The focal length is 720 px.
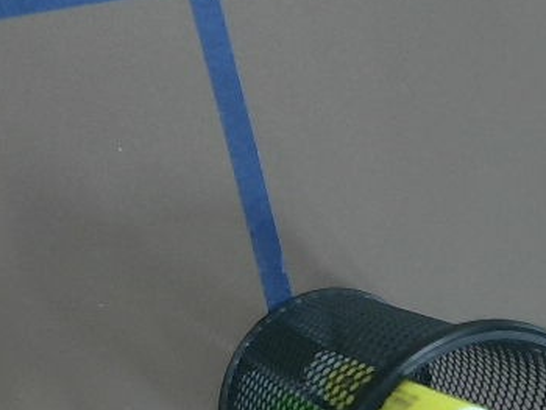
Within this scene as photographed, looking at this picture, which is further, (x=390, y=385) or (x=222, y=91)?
(x=222, y=91)

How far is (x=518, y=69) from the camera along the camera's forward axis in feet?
0.932

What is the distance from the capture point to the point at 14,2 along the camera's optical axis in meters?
0.225

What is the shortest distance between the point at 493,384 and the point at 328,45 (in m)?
0.128

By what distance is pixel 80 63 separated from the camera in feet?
0.758

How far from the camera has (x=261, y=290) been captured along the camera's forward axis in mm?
251

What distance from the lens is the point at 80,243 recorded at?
0.232m

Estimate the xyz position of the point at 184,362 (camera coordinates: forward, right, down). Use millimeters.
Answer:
(243, -29, 53)

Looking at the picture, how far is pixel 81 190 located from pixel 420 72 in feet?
0.425

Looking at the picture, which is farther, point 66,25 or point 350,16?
point 350,16

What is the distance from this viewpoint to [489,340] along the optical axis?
0.567 feet

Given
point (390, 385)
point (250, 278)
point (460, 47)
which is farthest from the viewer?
point (460, 47)

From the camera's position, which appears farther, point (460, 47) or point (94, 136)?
point (460, 47)

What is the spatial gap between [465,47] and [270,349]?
13.8 centimetres

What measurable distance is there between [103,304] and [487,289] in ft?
0.480

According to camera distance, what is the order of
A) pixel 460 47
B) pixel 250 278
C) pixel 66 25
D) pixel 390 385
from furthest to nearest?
1. pixel 460 47
2. pixel 250 278
3. pixel 66 25
4. pixel 390 385

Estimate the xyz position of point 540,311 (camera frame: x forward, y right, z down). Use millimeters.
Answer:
(290, 109, 43)

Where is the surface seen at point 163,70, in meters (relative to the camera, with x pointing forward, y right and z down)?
(0.239, -0.036, -0.044)

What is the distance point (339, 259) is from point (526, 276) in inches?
3.27

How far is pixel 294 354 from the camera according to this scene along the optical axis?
0.709 ft

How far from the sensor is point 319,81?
257 mm

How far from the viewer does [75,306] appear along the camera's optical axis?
9.11 inches

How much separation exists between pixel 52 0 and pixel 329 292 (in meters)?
0.130
